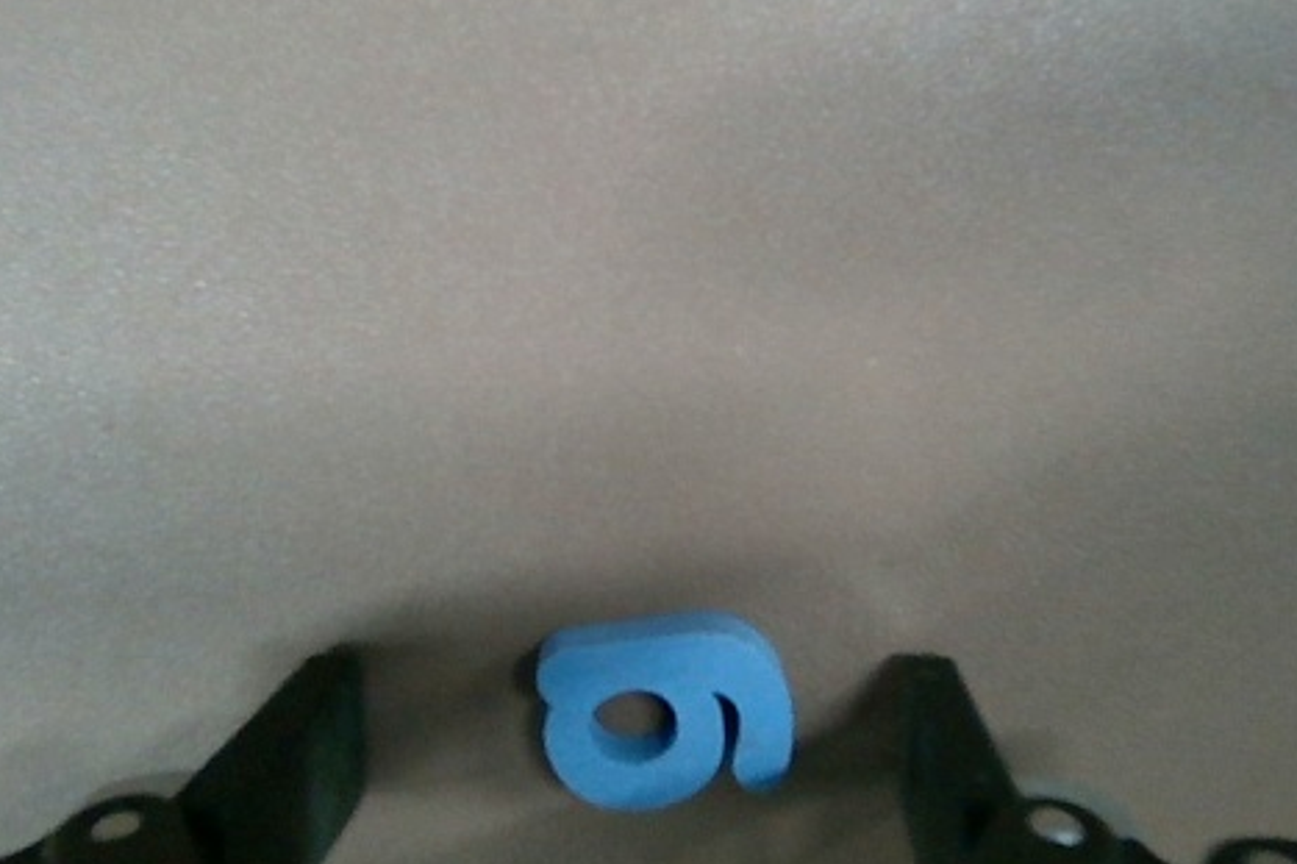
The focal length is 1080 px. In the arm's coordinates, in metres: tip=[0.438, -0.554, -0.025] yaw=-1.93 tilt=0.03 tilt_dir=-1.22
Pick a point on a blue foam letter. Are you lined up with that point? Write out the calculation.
Blue foam letter: pixel (701, 662)
Spot straight below the gripper: (632, 721)
Error right in the picture: about 0.010 m
Error up in the picture: about 0.019 m
Picture right, in the arm's axes = (cos(yaw), sin(yaw)) = (cos(-1.93), sin(-1.93)) = (-0.352, -0.936)
Picture up, in the arm's axes = (-sin(yaw), cos(yaw)) = (0.936, -0.352)
Move = error right * picture right + error up * picture up = 0.010 * (-0.352, -0.936) + 0.019 * (0.936, -0.352) = (0.014, -0.016) m
New position = tip + move = (0.438, -0.554) + (0.014, -0.016) = (0.452, -0.570) m
Length of the move = sqrt(0.014^2 + (-0.016)^2) = 0.021 m
Lined up (within 0.02 m)? 0.021 >= 0.02, so no
